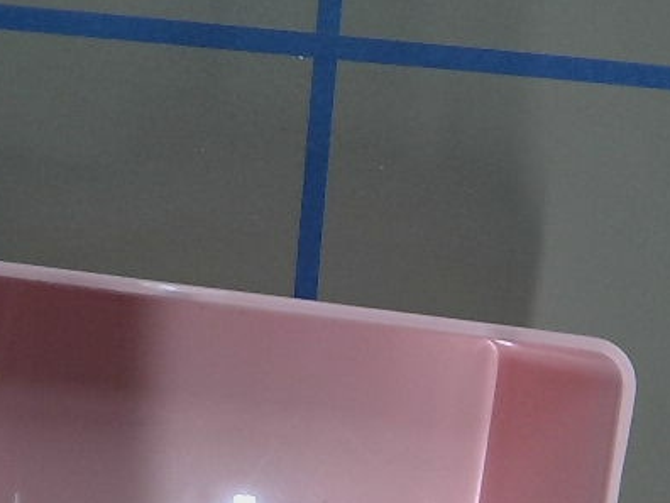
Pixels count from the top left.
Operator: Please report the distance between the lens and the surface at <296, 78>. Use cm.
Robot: 33.4 cm
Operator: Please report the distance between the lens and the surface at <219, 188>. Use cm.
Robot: 33.2 cm
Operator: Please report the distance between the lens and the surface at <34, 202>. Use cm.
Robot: 32.5 cm
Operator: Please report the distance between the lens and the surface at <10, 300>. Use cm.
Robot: 32.1 cm
